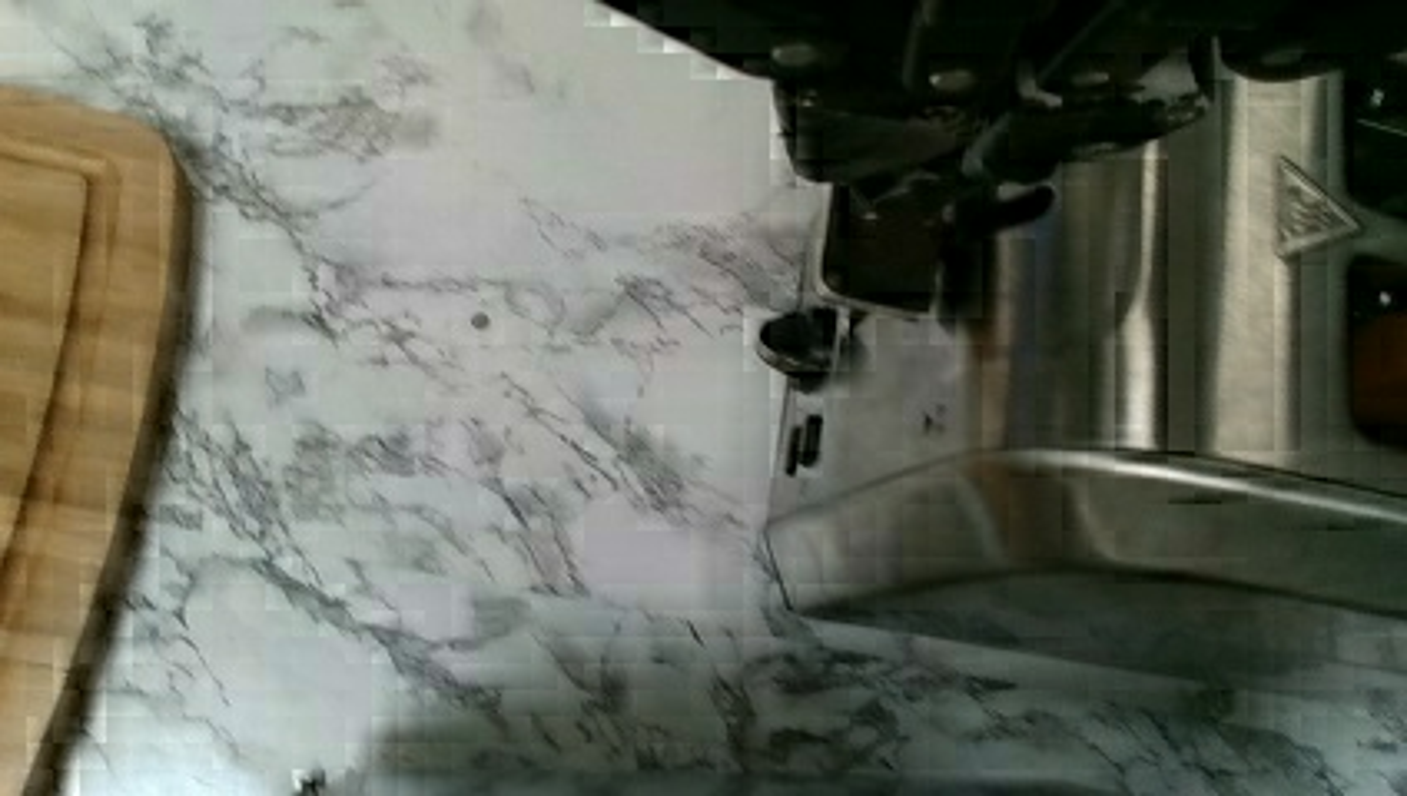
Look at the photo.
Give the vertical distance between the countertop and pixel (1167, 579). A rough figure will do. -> It's 17 cm up.
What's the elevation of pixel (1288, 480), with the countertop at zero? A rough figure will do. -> Its height is 18 cm.
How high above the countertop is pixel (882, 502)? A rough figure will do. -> It's 11 cm up.
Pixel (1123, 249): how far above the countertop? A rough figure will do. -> Its height is 18 cm.
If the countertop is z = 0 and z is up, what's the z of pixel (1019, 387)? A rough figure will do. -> It's 16 cm up.
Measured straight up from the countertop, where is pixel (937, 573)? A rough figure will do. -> Its height is 12 cm.
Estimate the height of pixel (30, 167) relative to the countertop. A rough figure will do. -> It's 2 cm up.
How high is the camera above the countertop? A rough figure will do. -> It's 34 cm up.
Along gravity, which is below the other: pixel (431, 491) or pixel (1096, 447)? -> It's pixel (431, 491).
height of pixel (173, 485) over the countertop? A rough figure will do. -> It's 0 cm up.
